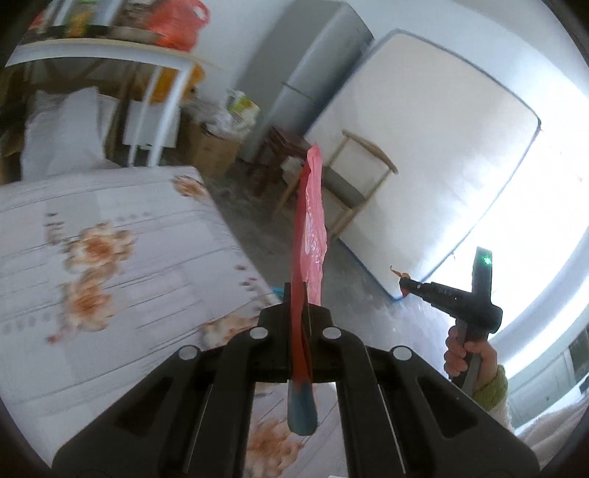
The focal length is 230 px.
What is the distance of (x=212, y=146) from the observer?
126.5cm

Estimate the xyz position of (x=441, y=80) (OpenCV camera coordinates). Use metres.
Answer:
(1.080, -1.140, 1.118)

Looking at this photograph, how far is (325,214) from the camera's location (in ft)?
5.703

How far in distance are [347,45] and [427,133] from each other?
3.256 ft

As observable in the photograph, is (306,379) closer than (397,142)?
Yes

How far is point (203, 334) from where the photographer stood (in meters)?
0.237

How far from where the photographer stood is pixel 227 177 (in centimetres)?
152.6

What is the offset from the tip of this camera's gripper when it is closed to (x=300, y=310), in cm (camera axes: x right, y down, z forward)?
(0.2, -0.2, -3.8)

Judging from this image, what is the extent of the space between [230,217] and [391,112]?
1.329 m

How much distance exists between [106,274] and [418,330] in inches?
67.52

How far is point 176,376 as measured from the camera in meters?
0.054

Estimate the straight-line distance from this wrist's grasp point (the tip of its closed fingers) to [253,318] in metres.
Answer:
0.189

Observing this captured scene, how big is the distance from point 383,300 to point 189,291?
4.630ft

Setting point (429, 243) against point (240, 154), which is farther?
point (240, 154)

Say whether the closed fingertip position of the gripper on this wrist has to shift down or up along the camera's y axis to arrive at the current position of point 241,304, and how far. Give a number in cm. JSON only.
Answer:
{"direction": "down", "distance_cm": 6.3}

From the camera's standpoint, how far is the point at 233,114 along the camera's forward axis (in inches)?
61.59

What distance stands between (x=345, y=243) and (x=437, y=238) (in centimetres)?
67.8

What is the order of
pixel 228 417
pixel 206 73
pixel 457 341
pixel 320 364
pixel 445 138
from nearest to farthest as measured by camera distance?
pixel 228 417
pixel 320 364
pixel 457 341
pixel 445 138
pixel 206 73

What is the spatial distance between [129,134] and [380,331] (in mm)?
1920

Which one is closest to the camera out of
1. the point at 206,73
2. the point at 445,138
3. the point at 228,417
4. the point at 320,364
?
the point at 228,417

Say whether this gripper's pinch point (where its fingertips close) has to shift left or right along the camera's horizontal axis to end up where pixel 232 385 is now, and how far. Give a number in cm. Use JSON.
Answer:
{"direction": "left", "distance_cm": 1.8}

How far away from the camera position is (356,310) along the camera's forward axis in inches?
46.73

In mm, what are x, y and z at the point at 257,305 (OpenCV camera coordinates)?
(-55, 102, 311)

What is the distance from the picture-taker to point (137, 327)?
0.193m

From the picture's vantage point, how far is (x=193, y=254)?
1.032 feet

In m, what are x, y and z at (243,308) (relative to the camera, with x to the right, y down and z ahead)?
(-0.072, 0.102, 0.295)

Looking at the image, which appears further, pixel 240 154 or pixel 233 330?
pixel 240 154
